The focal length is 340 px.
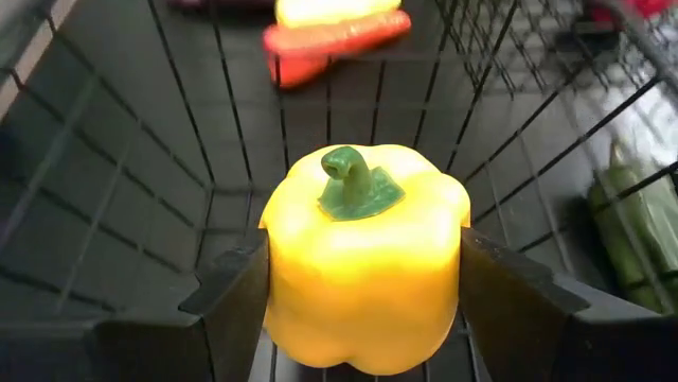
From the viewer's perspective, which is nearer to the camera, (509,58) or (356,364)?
(356,364)

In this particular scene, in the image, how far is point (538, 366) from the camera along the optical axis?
67mm

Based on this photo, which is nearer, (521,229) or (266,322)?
(266,322)

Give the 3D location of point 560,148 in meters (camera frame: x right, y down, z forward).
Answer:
(0.163, -0.029, 0.250)

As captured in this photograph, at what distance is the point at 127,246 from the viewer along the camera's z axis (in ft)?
0.677

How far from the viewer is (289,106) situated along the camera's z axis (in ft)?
0.878

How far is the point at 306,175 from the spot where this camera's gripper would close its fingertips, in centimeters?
3.3

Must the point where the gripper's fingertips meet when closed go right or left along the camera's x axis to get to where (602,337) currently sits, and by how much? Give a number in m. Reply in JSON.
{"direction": "right", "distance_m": 0.031}

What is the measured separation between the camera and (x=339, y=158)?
97mm

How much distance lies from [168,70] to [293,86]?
108 mm

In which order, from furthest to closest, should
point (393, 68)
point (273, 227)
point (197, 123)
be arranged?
point (393, 68)
point (197, 123)
point (273, 227)

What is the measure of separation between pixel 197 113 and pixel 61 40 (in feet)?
0.541

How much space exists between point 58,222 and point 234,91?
14.8 centimetres

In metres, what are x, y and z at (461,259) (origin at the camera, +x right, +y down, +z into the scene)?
(0.035, 0.020, 0.097)

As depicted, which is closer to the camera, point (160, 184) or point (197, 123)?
point (160, 184)

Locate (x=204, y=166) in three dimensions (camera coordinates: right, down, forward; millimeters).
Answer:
(-91, -15, 237)

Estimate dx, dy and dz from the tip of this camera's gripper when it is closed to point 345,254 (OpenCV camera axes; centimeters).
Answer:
(-0.8, -0.1, -1.7)

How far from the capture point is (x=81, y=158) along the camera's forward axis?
23.9 cm

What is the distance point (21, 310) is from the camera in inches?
7.33

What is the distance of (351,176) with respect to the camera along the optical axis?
0.100m

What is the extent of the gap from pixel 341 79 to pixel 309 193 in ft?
0.644

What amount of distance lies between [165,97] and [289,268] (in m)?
0.234

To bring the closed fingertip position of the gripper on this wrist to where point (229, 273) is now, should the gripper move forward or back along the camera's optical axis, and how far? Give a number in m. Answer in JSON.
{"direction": "back", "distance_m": 0.035}

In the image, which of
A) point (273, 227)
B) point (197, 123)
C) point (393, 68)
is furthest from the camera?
point (393, 68)

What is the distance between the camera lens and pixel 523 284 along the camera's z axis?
2.80 inches

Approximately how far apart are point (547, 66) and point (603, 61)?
53 mm

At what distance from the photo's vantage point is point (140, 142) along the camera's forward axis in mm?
247
